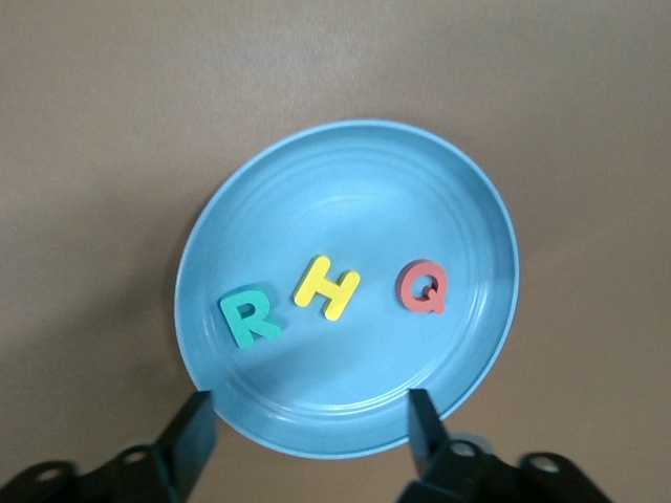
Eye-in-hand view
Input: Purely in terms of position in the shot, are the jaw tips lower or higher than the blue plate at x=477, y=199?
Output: lower
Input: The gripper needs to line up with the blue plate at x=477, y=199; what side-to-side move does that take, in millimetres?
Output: right: 93 millimeters
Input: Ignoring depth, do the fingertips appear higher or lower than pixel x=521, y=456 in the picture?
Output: higher
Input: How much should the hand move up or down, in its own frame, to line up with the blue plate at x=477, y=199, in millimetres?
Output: up: 82 millimeters
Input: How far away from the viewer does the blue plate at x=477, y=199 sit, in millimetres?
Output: 236 millimeters
